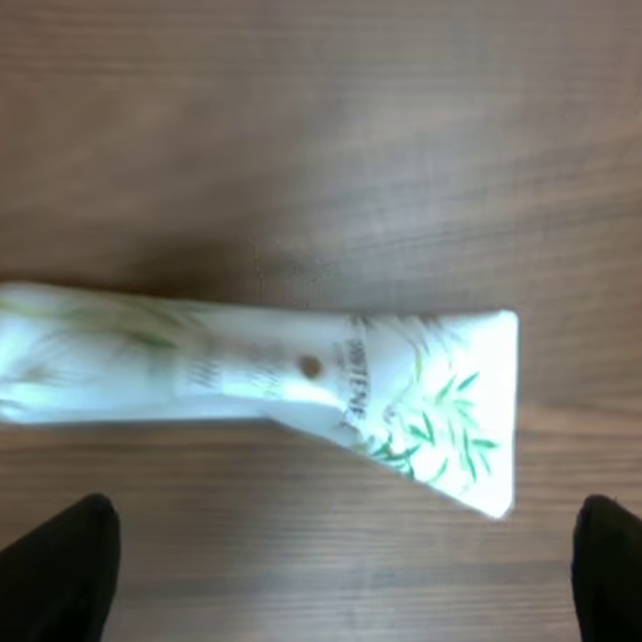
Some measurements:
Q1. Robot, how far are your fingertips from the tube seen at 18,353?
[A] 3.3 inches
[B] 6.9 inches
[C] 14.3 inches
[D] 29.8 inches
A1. [B] 6.9 inches

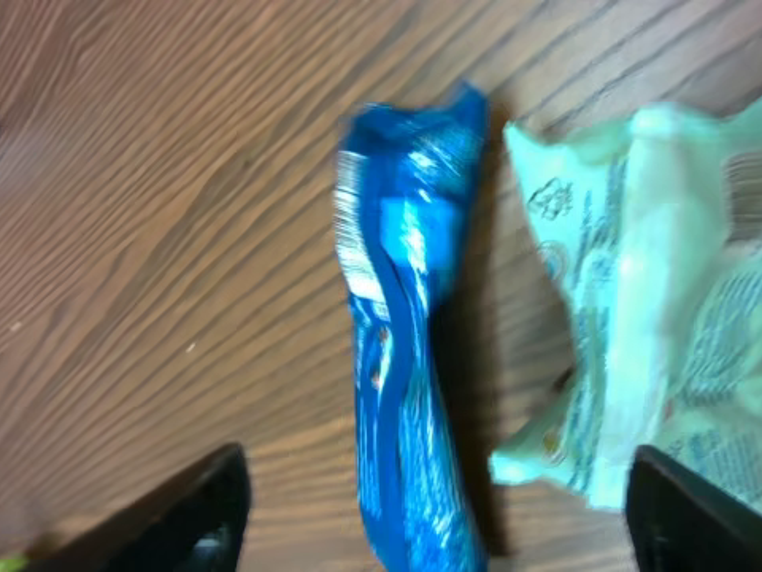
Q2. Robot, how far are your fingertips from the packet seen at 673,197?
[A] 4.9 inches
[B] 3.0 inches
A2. [B] 3.0 inches

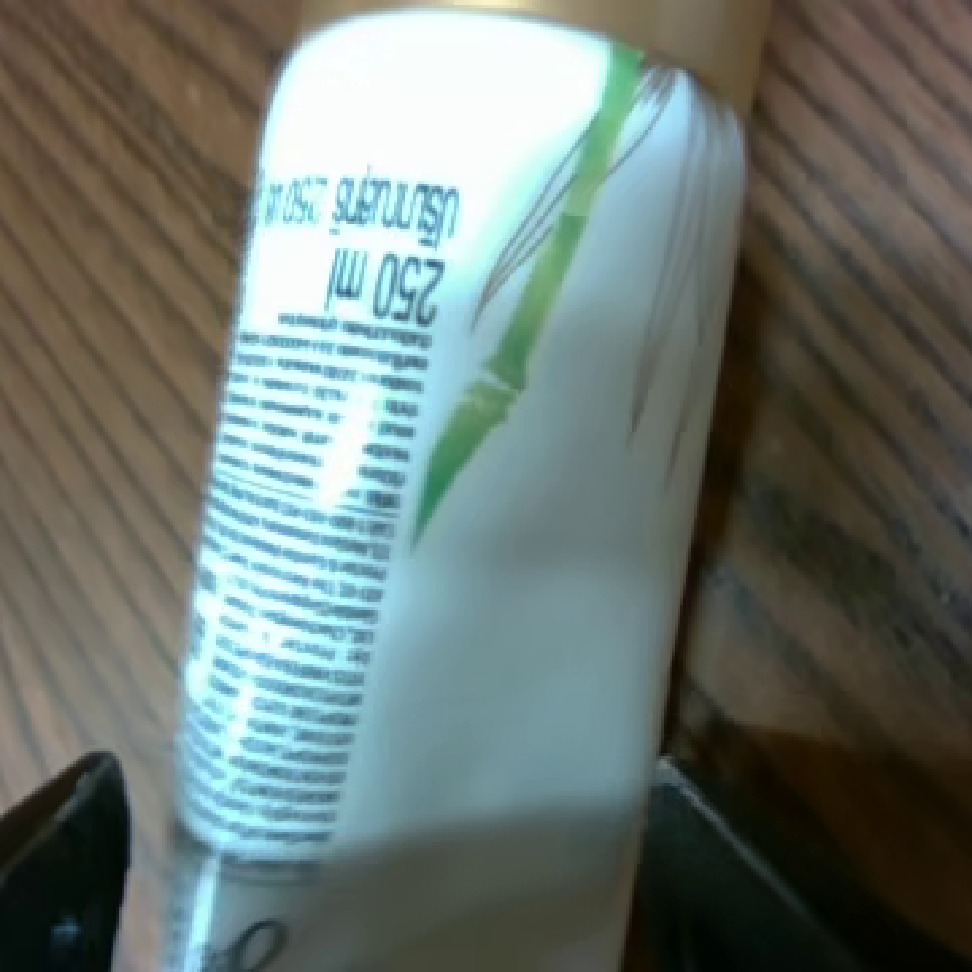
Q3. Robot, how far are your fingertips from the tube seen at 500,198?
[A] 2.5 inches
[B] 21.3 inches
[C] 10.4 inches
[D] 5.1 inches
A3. [A] 2.5 inches

